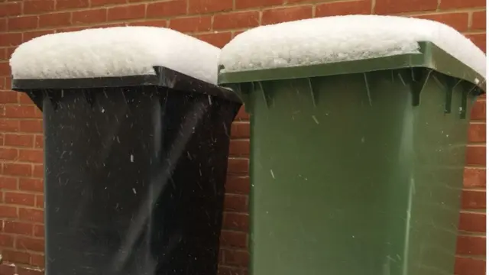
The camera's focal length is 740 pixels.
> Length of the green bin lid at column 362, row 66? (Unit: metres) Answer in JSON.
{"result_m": 0.74}
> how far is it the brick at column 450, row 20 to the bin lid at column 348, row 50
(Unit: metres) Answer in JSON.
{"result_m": 0.88}
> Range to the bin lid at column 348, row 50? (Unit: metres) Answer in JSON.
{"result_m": 2.06}
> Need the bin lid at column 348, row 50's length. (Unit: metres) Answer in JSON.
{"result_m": 0.72}
